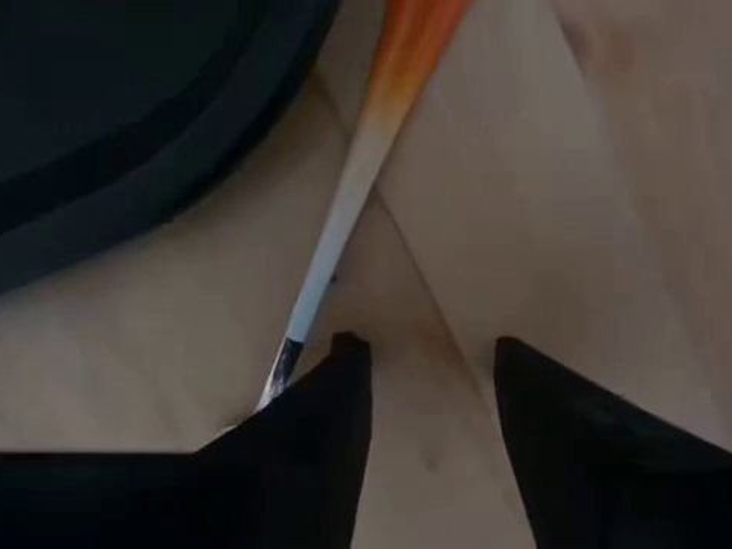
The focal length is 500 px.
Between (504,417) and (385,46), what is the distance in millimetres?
75

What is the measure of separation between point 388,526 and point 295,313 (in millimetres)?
58

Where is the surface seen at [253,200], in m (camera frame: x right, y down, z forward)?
(-0.023, -0.015, 0.103)

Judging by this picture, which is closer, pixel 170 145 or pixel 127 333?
pixel 170 145

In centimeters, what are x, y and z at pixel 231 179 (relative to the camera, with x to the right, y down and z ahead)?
(-2.7, -1.9, 10.2)

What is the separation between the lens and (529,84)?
0.09 metres

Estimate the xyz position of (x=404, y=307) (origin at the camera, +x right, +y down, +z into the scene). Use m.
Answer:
(0.008, 0.007, 0.106)

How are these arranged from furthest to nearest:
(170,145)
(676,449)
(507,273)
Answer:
(507,273) > (170,145) > (676,449)

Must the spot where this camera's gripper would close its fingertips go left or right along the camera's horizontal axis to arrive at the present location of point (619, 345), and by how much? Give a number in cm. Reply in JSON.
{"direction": "right", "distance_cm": 3.9}

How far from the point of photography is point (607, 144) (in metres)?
0.10

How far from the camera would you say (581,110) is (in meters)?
0.10

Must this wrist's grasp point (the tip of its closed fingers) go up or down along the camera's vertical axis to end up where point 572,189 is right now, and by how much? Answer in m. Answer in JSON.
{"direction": "up", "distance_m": 0.037}

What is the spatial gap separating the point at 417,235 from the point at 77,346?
0.08 metres

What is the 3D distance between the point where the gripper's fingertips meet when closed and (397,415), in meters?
0.02

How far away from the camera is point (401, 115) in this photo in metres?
0.10

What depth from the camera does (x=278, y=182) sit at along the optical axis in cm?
10.2

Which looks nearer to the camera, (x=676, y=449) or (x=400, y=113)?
(x=676, y=449)

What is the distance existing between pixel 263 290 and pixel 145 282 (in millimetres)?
25

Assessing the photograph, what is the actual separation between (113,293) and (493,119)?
3.46 inches

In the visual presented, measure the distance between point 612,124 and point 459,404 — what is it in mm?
67

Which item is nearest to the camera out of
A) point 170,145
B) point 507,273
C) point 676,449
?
point 676,449

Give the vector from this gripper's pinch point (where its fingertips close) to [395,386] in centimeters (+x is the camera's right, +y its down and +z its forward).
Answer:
(-1.0, 0.5, 0.2)

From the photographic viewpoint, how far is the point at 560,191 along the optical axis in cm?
9.8

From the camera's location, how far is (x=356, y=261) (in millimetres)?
104

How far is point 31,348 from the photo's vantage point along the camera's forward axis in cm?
11.4

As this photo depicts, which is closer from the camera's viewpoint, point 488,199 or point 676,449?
point 676,449

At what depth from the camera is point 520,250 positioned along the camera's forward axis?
102 mm
